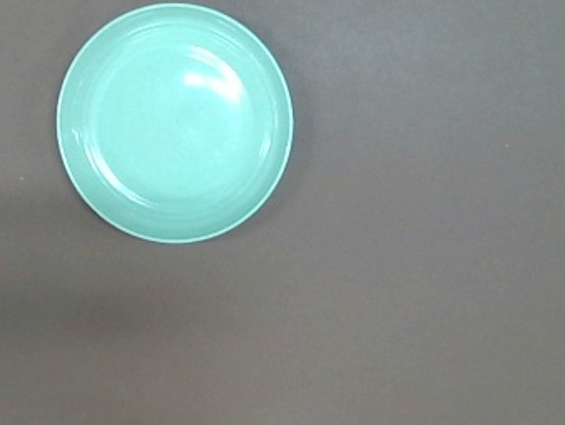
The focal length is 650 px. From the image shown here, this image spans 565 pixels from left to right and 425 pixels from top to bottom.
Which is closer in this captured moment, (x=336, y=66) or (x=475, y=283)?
(x=336, y=66)

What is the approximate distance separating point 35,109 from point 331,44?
0.261 meters

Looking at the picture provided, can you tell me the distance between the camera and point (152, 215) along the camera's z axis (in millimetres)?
561

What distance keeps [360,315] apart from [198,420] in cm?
18.2

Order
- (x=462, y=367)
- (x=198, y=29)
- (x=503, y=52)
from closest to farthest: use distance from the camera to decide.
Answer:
(x=198, y=29)
(x=503, y=52)
(x=462, y=367)

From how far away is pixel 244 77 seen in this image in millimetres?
554

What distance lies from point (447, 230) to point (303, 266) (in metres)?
0.131

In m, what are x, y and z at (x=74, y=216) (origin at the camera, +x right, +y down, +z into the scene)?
(-0.187, 0.004, 0.563)

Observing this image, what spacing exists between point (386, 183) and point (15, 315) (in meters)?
0.358

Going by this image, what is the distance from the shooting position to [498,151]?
23.20 inches

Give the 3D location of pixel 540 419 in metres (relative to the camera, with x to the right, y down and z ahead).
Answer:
(0.240, 0.195, 0.631)

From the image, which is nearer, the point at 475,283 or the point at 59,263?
the point at 59,263

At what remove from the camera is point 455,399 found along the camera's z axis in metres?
0.621

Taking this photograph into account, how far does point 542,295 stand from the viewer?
612 mm

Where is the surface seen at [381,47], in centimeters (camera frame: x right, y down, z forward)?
(8.2, -13.9, 56.7)

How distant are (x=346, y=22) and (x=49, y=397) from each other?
433mm

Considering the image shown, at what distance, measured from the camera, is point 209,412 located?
602mm

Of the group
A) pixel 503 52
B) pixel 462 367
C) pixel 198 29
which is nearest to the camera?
pixel 198 29

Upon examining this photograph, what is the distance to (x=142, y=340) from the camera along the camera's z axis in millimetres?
586

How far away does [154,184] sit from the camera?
1.845ft

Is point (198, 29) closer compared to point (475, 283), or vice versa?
point (198, 29)

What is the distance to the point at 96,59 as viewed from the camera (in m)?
0.532

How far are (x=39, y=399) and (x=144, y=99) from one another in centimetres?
29.8
